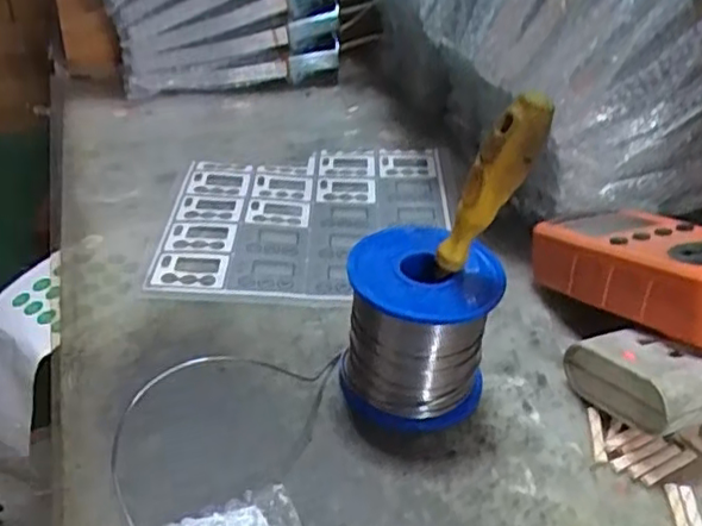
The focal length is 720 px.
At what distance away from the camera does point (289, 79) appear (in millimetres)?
633

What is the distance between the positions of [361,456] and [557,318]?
14.2 cm

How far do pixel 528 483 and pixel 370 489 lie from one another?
0.065 m

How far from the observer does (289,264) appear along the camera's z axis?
1.338 ft

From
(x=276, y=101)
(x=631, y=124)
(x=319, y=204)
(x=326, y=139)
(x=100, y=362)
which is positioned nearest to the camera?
(x=100, y=362)

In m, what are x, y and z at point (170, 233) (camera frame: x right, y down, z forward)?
(-0.107, -0.017, 0.428)

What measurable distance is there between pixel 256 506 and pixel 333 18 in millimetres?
476

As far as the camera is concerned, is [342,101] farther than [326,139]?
Yes

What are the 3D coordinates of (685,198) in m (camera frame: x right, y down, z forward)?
(0.209, -0.040, 0.452)

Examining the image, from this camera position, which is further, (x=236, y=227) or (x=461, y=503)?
(x=236, y=227)

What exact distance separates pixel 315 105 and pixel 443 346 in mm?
363

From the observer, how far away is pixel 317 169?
0.507 meters

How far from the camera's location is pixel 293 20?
2.020 ft

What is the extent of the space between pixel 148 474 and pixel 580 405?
0.192 meters

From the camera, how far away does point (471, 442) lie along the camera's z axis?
311 millimetres

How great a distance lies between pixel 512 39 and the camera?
392mm

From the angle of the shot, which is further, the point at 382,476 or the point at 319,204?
the point at 319,204

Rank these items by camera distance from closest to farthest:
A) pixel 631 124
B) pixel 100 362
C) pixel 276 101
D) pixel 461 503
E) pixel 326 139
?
pixel 461 503, pixel 100 362, pixel 631 124, pixel 326 139, pixel 276 101

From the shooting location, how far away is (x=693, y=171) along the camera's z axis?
0.442m

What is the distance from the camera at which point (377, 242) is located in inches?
12.58

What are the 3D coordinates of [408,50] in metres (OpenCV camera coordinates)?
(0.051, -0.189, 0.645)

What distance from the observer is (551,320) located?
0.382m

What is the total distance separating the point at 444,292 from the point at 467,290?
0.010 meters
